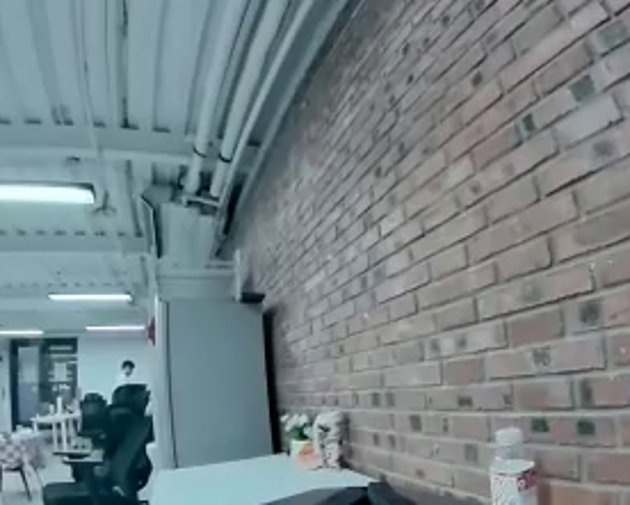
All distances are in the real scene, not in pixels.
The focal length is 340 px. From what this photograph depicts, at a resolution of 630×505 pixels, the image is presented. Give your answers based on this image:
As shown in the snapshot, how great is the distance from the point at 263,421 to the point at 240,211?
1.81m

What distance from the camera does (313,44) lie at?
165.1 cm

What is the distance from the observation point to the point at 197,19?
67.93 inches

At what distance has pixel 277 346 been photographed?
69.62 inches

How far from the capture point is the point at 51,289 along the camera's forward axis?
3848mm

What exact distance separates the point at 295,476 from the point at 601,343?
960 millimetres

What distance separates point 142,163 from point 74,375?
2.58m

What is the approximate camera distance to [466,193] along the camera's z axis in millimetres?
673

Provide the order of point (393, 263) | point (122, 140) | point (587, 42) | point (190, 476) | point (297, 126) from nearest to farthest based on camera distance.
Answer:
1. point (587, 42)
2. point (393, 263)
3. point (190, 476)
4. point (297, 126)
5. point (122, 140)

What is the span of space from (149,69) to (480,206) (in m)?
2.17

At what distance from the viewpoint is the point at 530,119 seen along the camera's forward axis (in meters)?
0.54

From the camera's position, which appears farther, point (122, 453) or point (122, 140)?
point (122, 140)

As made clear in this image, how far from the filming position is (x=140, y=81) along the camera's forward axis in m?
2.08

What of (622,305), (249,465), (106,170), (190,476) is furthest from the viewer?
(106,170)

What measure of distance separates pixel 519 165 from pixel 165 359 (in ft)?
5.31

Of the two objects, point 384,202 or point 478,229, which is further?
point 384,202

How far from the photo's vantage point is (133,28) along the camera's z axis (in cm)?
171.9

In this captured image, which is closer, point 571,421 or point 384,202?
point 571,421

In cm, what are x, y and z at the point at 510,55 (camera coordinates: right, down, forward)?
(36.4, -40.3, 58.8)

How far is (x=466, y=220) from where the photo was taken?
66.3 cm

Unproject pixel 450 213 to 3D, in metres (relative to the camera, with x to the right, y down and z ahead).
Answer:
(0.288, -0.090, 0.710)

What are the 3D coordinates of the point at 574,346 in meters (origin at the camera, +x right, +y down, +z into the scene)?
(0.390, 0.131, 0.419)

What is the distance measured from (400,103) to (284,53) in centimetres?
89.3
